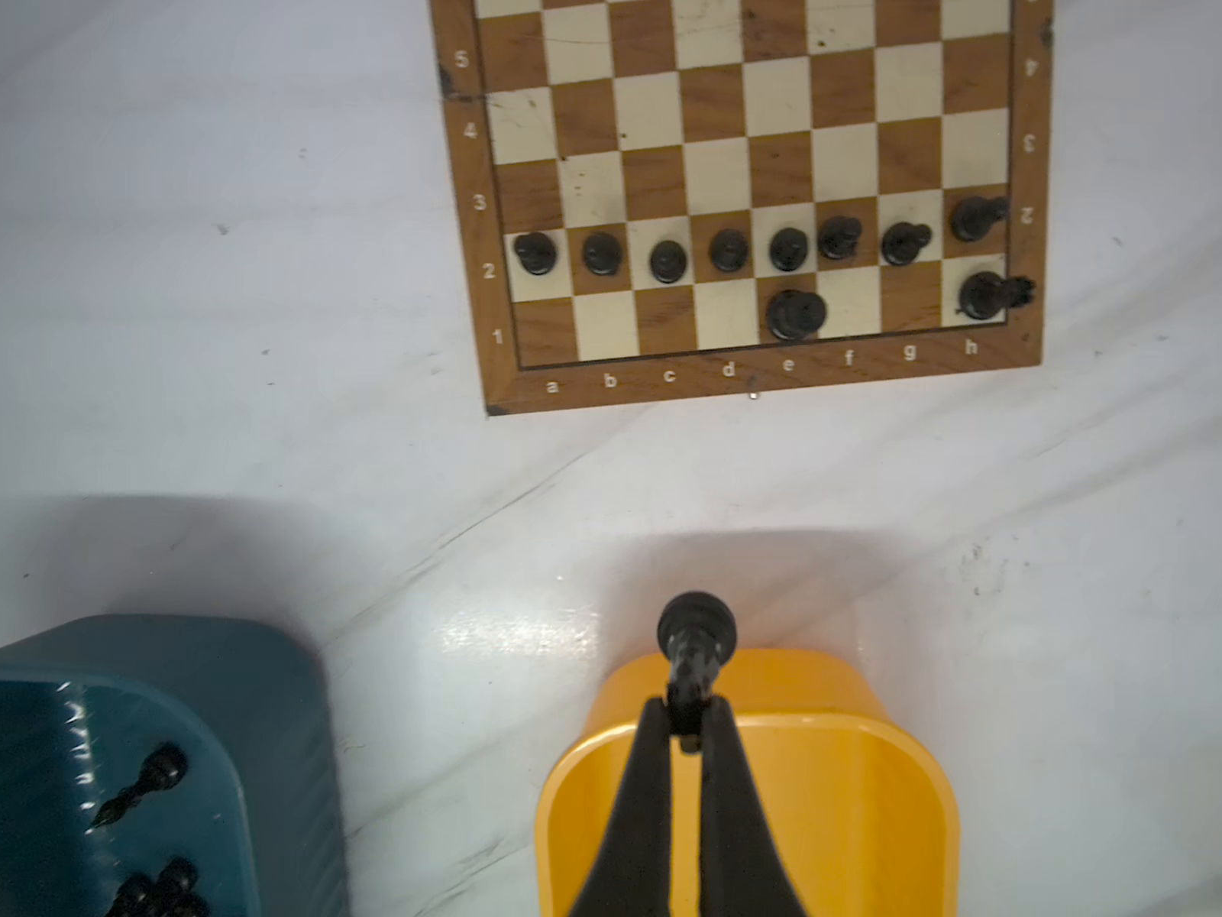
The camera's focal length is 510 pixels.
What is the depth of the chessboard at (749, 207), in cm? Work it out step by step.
Actual size ≈ 23.9 cm
Edge pixels: (457, 207), (1046, 207)
Size in pixels = 1046 - 457 = 589 px
Distance = focal length × actual size / size in pixels = 510 × 23.9 / 589 = 20.7 cm
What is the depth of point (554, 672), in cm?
26.1
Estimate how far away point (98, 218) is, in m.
0.232
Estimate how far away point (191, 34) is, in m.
0.218
